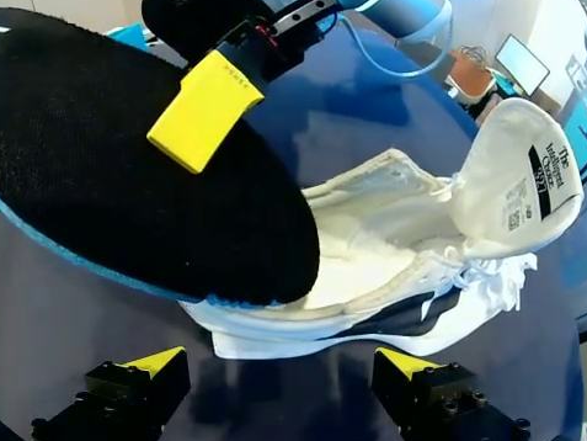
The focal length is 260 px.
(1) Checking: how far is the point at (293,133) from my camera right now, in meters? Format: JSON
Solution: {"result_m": 0.316}
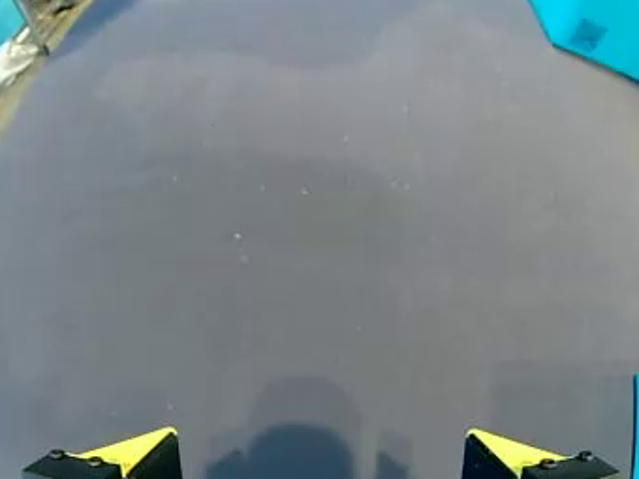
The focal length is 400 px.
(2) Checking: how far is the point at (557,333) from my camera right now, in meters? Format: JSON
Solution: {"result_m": 0.255}
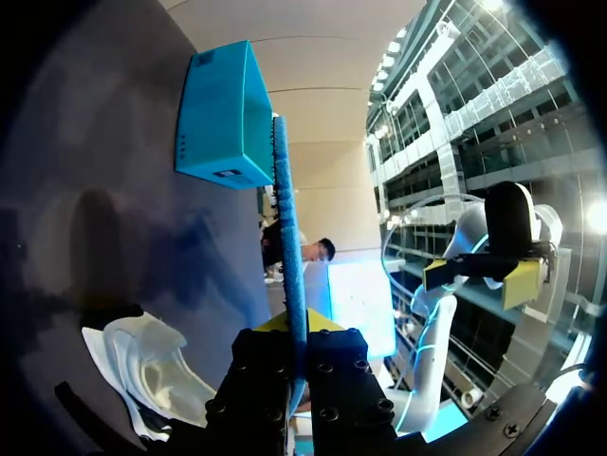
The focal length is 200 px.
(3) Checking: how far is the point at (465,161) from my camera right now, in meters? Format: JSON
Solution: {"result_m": 3.348}
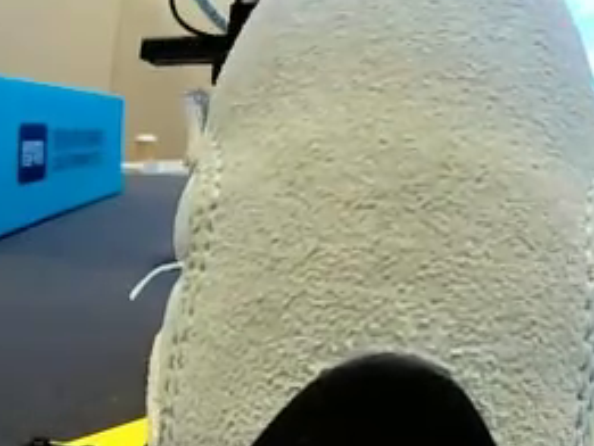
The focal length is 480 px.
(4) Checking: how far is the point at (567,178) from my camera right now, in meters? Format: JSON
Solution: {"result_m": 0.060}
